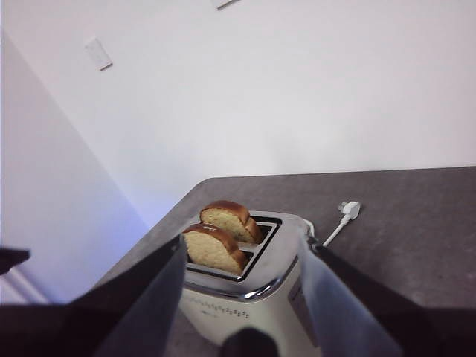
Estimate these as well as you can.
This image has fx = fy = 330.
how far left-right is the bread at x=227, y=215 relative to the hand
Use cm.
left by 2.6
What's the camera's distance to the bread at x=227, y=215, in cm? Leave out the unit.
50.8
